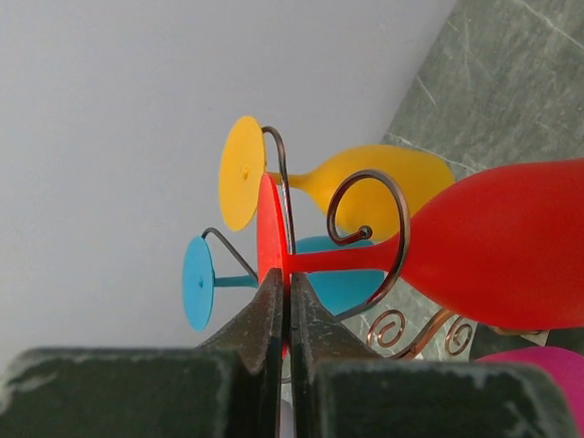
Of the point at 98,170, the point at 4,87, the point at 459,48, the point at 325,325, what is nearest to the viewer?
the point at 325,325

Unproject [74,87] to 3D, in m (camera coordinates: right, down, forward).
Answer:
(-0.238, -0.144, 0.432)

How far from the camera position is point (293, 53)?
0.51 meters

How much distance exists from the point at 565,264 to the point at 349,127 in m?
0.47

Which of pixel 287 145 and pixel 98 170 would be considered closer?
pixel 98 170

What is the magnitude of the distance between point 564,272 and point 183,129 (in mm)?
451

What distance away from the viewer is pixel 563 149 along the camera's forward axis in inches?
16.08

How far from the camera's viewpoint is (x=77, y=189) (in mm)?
496

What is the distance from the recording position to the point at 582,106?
398mm

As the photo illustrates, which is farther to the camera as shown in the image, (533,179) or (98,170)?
(98,170)

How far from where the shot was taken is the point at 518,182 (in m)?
0.17

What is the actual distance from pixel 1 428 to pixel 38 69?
48.1 centimetres

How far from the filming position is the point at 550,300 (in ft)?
0.53

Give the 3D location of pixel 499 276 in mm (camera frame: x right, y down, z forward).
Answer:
(83, 23, 157)

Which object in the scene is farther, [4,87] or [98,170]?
[98,170]

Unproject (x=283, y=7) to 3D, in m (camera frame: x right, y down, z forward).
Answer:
(-0.009, -0.249, 0.467)

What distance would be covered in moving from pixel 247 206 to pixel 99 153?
12.55 inches

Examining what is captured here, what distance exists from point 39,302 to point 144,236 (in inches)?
7.11

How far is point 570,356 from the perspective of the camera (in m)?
0.23

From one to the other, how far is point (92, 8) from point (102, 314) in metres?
0.44

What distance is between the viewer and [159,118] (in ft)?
1.59

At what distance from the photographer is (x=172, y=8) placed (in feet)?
1.39

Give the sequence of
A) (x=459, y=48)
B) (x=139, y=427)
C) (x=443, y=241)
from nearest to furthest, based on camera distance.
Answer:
1. (x=139, y=427)
2. (x=443, y=241)
3. (x=459, y=48)
